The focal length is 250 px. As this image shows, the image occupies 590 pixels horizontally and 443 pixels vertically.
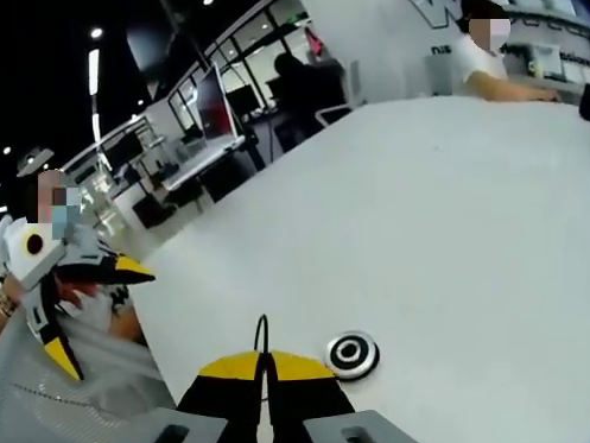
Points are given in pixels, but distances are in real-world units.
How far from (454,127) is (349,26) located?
2.020 metres

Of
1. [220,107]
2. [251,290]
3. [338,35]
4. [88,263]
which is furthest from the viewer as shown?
[338,35]

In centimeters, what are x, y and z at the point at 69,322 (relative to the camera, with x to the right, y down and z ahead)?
(-29.0, 13.3, 20.7)

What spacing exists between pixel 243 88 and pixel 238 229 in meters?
2.585

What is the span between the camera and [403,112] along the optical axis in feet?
2.466

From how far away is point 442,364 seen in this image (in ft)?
0.485

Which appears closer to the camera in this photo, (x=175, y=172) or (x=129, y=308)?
(x=129, y=308)

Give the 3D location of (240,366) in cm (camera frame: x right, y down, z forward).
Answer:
(-1.9, 5.4, 8.1)

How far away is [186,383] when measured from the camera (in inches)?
8.20

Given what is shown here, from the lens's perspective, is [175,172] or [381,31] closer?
[175,172]

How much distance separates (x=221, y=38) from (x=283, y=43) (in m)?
1.047

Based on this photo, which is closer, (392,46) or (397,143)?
(397,143)

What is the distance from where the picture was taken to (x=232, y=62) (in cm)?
337.1

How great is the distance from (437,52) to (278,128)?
1657 mm

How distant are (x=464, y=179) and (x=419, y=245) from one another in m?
0.165

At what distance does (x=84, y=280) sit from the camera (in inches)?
8.54

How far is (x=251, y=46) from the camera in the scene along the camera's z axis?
3.089m

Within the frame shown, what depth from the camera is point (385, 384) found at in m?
0.155

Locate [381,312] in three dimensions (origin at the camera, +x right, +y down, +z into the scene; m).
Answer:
(0.083, 0.084, 0.214)

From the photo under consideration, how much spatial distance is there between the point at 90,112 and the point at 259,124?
3455 mm

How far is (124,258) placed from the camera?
0.233 m

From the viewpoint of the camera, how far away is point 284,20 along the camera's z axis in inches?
102.39

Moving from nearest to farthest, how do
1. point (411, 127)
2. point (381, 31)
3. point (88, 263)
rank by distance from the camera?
point (88, 263) < point (411, 127) < point (381, 31)
